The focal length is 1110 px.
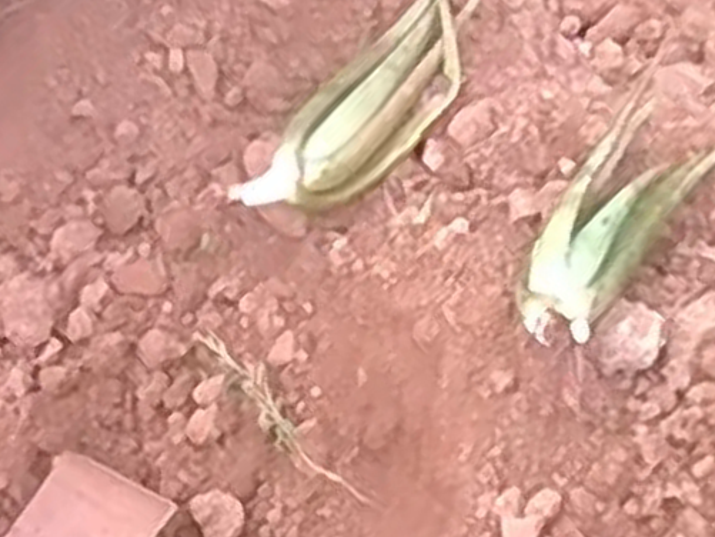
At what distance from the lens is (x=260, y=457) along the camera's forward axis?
756mm

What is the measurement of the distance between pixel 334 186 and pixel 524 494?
0.27 metres

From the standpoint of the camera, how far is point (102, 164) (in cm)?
84.2

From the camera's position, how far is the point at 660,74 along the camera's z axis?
897mm

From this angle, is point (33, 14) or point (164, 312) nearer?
point (164, 312)

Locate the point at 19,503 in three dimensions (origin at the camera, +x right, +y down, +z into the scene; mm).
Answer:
(-227, 158, 726)

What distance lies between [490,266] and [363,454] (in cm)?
14.9

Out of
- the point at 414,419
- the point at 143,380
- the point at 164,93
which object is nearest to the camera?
the point at 414,419

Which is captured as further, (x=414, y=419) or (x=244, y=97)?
(x=244, y=97)

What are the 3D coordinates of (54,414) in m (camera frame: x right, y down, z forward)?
(-0.210, 0.102, 0.753)

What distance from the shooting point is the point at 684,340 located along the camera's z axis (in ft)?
2.30

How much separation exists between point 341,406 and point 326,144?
191mm

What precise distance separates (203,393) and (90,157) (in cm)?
21.0

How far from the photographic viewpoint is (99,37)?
0.90 m

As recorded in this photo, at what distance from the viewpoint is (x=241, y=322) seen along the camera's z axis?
79.8 cm

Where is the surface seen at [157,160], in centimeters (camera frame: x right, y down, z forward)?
(-15.6, -8.4, 85.3)

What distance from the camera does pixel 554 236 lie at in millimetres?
687

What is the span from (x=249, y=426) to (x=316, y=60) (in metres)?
0.34

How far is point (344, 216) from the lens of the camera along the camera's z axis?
32.31 inches

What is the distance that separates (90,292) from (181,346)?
7.9cm

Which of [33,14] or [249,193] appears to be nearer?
[249,193]

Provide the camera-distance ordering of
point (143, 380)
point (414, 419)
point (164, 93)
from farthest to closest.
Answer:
point (164, 93)
point (143, 380)
point (414, 419)

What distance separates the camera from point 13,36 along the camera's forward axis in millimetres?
937
